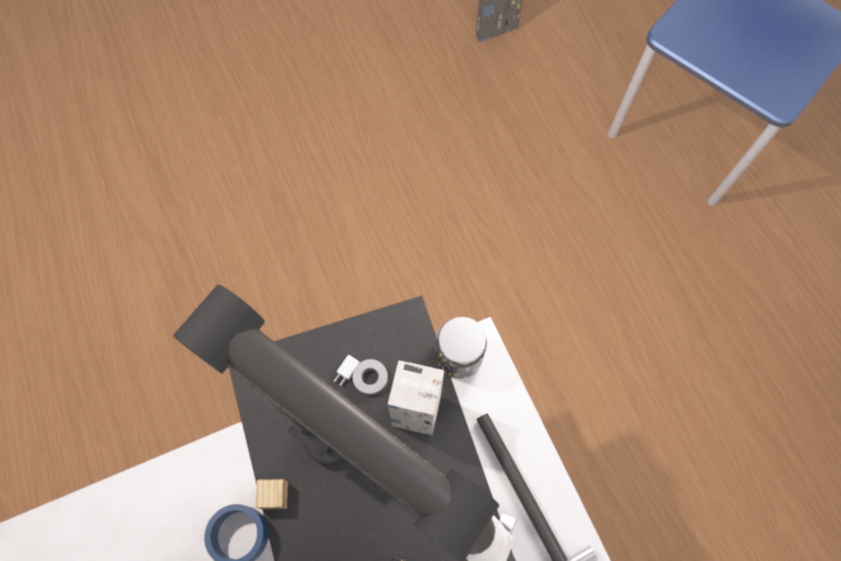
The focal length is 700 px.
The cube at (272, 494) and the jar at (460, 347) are 40 centimeters apart.
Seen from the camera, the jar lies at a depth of 119 centimeters.
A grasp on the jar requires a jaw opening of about 9 centimeters.
